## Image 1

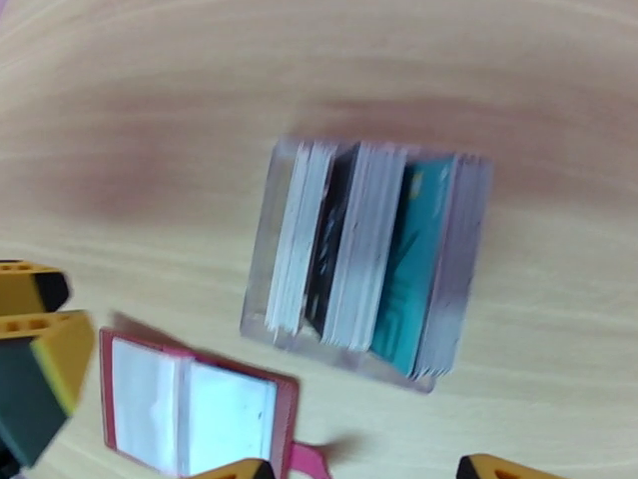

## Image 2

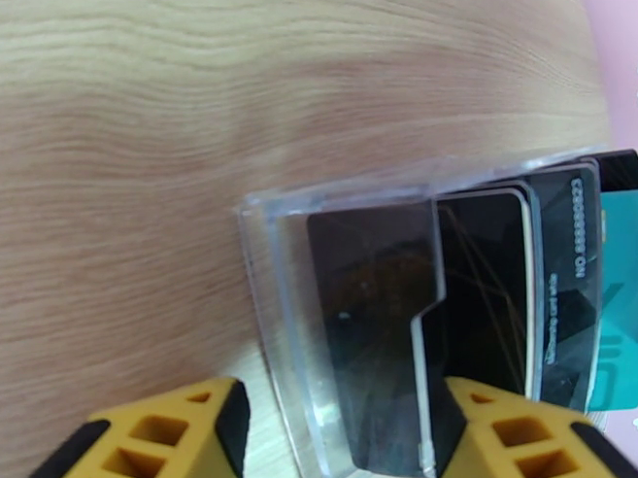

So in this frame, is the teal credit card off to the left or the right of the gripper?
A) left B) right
B) right
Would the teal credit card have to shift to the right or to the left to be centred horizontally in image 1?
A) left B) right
A) left
